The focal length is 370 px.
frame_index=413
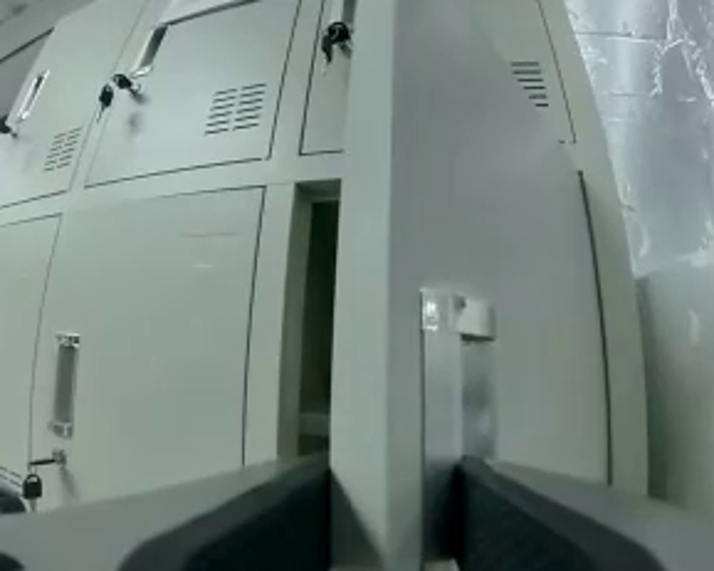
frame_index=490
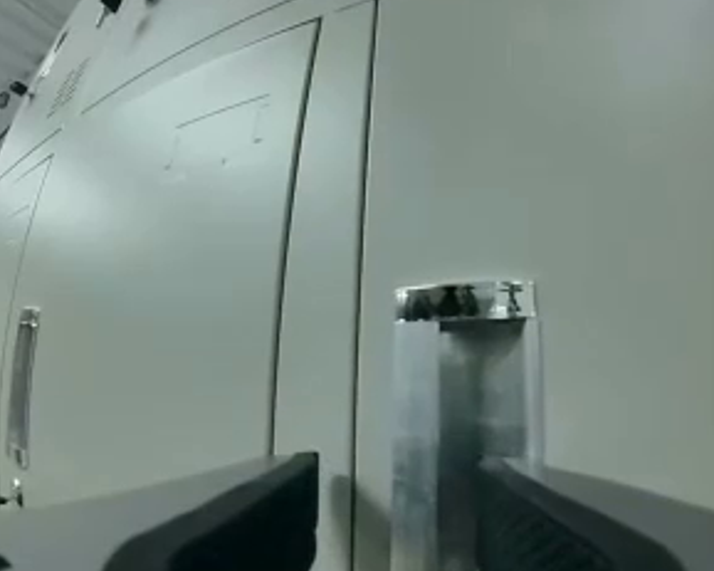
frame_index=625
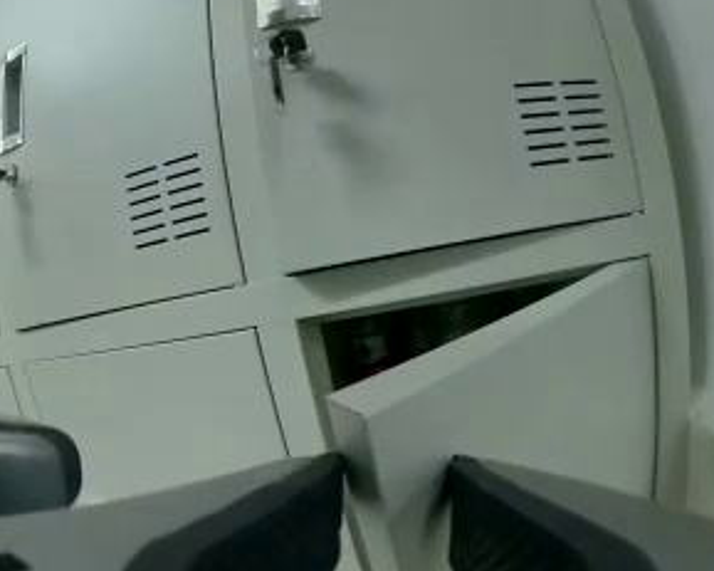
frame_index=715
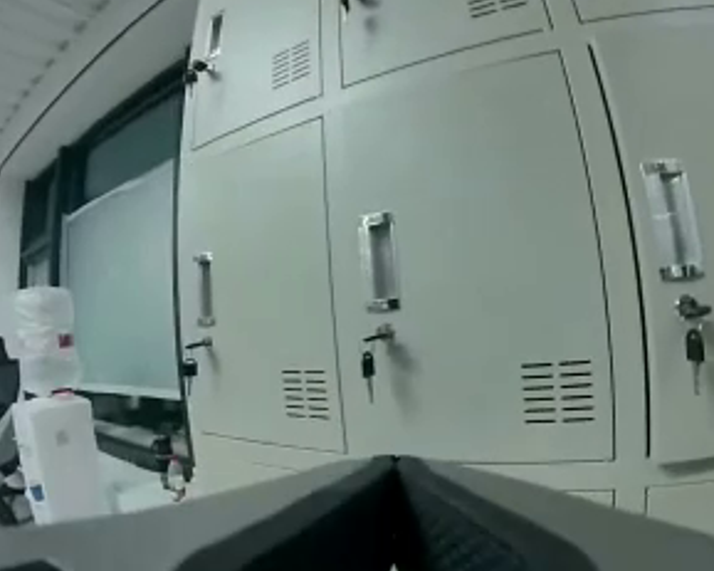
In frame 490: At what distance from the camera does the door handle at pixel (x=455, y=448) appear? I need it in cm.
10.0cm or so.
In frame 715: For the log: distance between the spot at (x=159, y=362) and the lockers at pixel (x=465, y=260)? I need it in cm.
Estimated: 198.4cm.
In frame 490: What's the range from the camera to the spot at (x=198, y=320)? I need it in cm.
It's roughly 15.0cm from the lens.
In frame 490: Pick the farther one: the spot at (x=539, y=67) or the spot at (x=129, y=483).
The spot at (x=129, y=483) lies farther out.
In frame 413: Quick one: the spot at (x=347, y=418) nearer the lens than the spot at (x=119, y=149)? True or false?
true
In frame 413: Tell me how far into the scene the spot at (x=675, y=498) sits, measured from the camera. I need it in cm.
It's roughly 20.5cm from the lens.
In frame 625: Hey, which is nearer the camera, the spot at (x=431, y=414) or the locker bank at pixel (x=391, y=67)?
Closer: the spot at (x=431, y=414)
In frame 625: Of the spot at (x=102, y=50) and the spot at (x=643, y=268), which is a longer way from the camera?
The spot at (x=102, y=50) is the more distant one.
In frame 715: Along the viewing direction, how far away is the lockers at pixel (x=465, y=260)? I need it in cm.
The depth is 36.4cm.
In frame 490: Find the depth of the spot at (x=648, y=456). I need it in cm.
6.9cm, roughly.
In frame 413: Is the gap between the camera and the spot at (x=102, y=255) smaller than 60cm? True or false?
true
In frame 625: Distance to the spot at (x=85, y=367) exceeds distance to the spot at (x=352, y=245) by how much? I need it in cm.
It's 5.6cm farther away.
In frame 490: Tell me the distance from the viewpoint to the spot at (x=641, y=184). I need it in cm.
Around 8.7cm.
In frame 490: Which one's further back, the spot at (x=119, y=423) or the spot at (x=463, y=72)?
My answer is the spot at (x=119, y=423).
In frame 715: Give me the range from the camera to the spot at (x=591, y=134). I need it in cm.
30.5cm.
